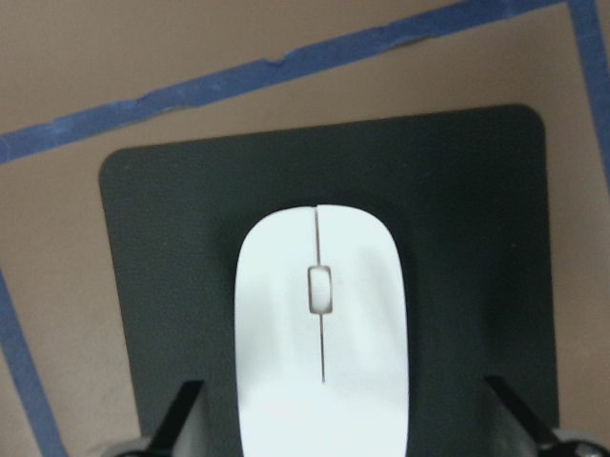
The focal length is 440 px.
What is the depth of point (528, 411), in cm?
12.0
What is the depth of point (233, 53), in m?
0.16
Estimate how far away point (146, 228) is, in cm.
16.5
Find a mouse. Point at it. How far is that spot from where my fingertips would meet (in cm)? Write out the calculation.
Where the fingertips would meet: pixel (340, 391), depth: about 16.0 cm
Mouse: pixel (322, 354), depth: about 15.7 cm
Forward = object depth - fingertip depth = 15.7 - 16.0 = -0.3 cm
Right of the fingertips: about -0.7 cm
Down from the fingertips: about -1.4 cm
Straight-line distance = sqrt(forward^2 + right^2 + down^2) = sqrt((-0.3)^2 + (-0.7)^2 + (-1.4)^2) = 1.6 cm
